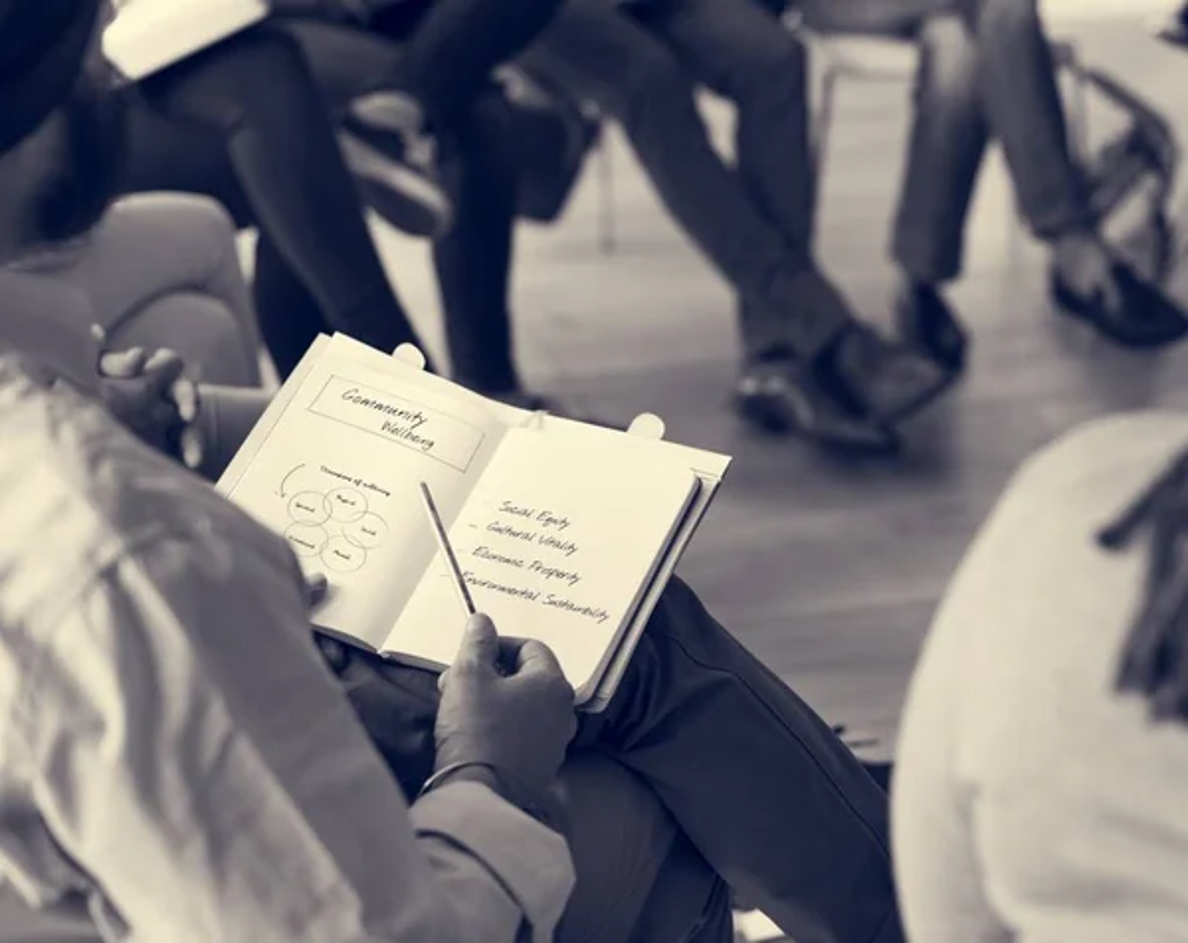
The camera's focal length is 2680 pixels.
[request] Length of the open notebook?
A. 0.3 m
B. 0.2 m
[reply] A
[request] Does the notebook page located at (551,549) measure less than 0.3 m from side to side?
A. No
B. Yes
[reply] B
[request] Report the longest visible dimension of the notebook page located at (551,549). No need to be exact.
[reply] 0.2 m
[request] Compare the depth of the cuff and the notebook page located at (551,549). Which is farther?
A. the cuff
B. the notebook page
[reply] B
